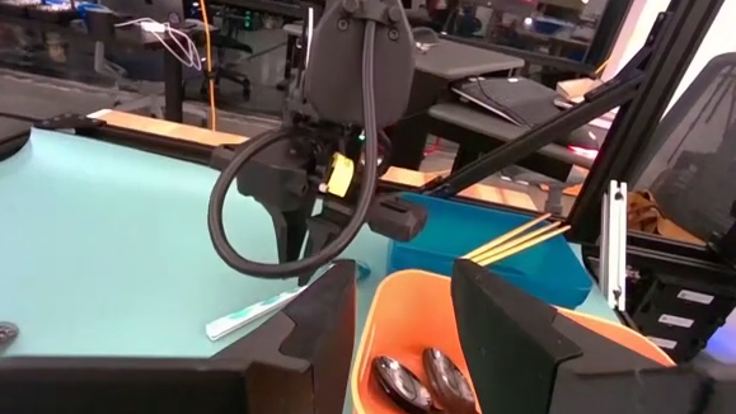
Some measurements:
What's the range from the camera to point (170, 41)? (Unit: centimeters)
178.9 cm.
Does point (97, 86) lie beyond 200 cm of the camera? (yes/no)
Yes.
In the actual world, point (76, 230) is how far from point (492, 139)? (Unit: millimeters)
702 mm.
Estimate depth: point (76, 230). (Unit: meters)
0.396 m.
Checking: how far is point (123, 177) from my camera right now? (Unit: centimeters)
48.9 cm.
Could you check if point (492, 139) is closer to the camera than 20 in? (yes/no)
No.
